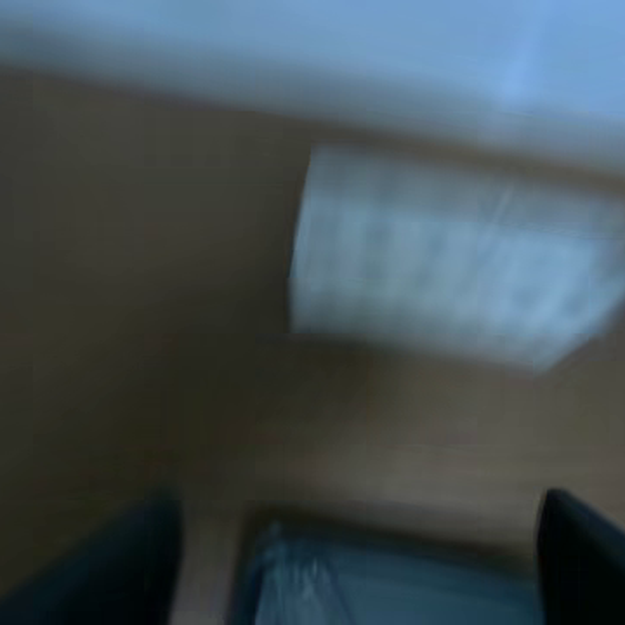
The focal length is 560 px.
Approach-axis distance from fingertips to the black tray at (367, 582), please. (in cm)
Looks like 15.9cm.
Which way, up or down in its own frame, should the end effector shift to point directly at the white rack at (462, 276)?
The gripper should go down.
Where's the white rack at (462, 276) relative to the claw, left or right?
Should be right.
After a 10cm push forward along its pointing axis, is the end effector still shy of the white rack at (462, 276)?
Yep.
